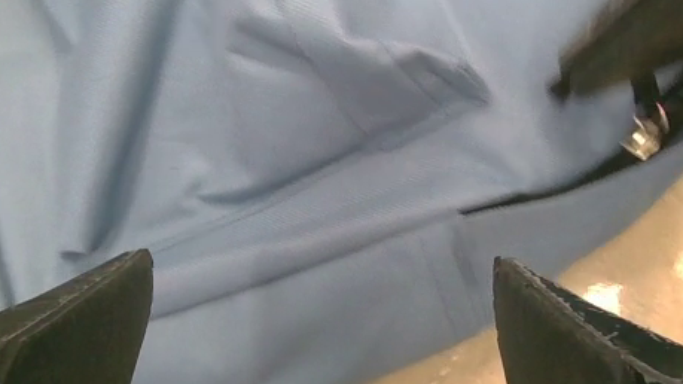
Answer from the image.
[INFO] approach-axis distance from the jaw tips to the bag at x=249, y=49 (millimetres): 80
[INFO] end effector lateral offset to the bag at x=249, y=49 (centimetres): left 2.6
